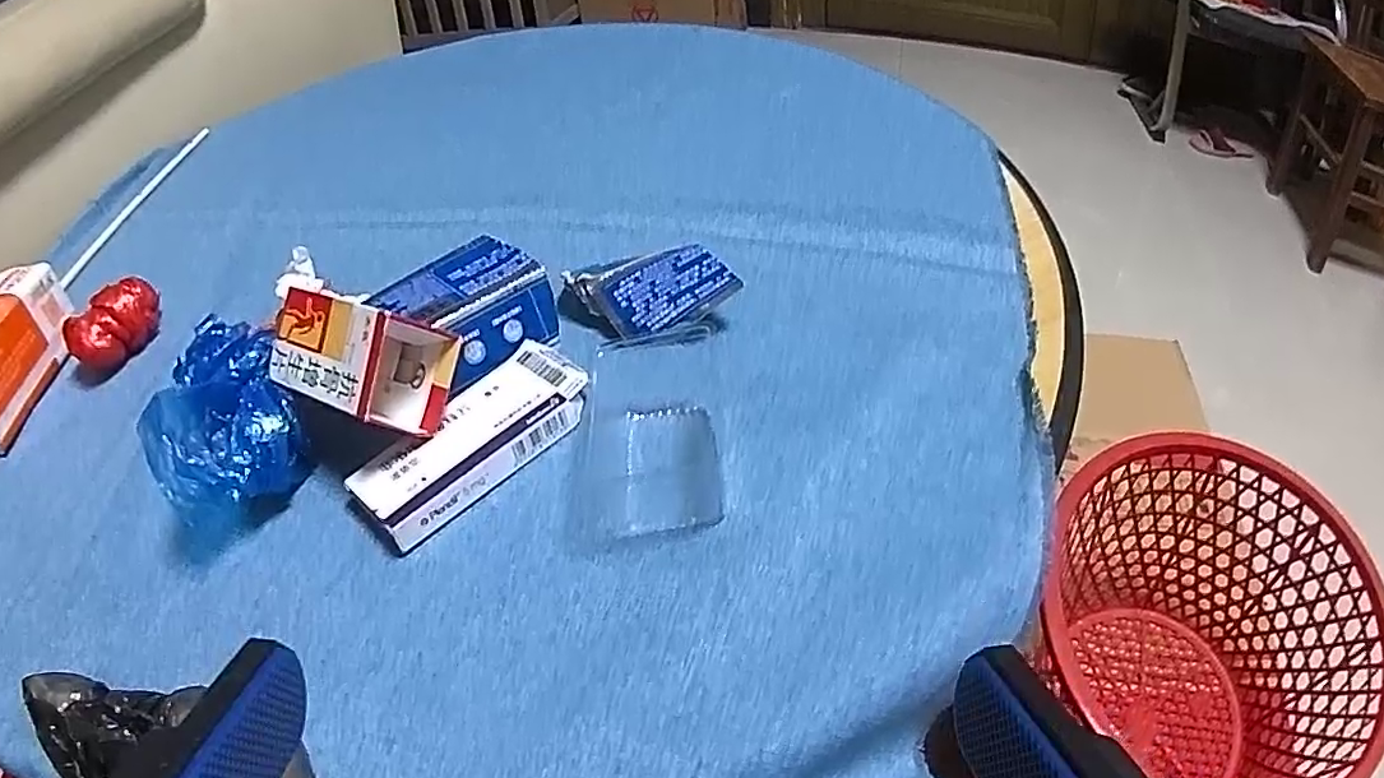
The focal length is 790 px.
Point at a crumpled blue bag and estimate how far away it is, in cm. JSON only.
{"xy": [225, 439], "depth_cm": 31.9}
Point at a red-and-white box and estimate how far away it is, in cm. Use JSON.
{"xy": [361, 366], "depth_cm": 31.2}
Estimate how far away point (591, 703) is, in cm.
26.3
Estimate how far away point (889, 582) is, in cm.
28.1
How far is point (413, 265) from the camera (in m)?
0.483
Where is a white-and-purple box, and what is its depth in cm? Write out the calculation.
Location: (467, 462)
Endpoints: (371, 520), (576, 366)
Apparent size = √((576 - 371)² + (520 - 366)²) = 256 px
Actual size ≈ 11.8 cm
Distance from the camera = focal length × actual size / apparent size = 790 × 11.8 / 256 = 36.4 cm
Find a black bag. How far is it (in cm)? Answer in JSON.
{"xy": [100, 730], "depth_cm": 21.5}
